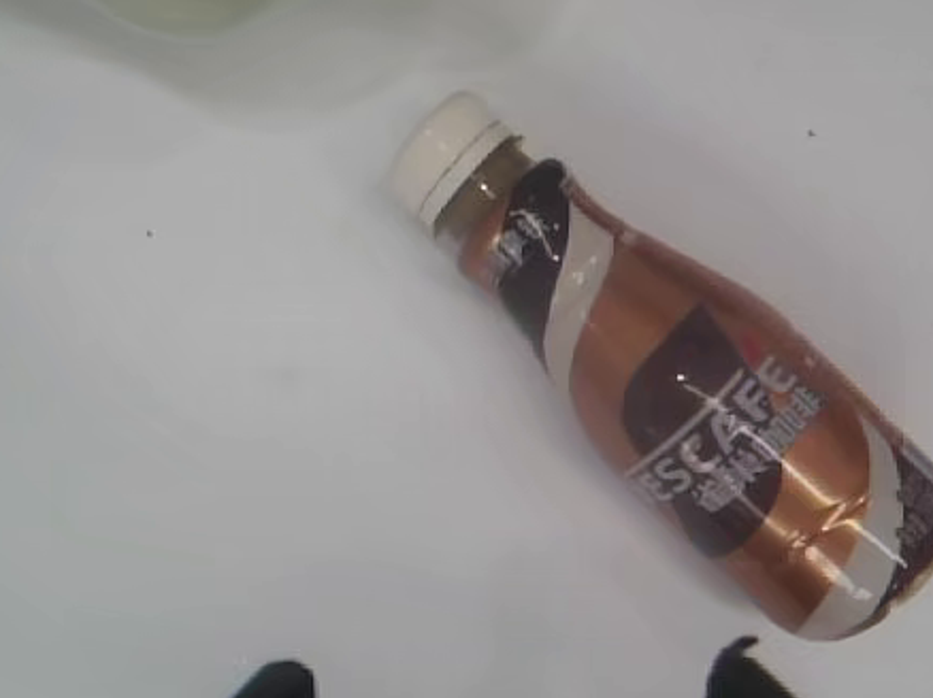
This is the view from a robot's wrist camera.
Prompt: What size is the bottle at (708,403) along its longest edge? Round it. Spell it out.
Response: sixteen centimetres

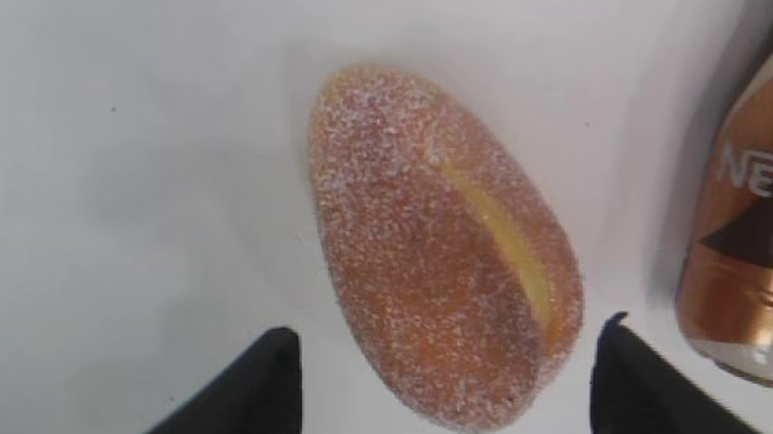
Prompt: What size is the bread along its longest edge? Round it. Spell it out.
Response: ten centimetres

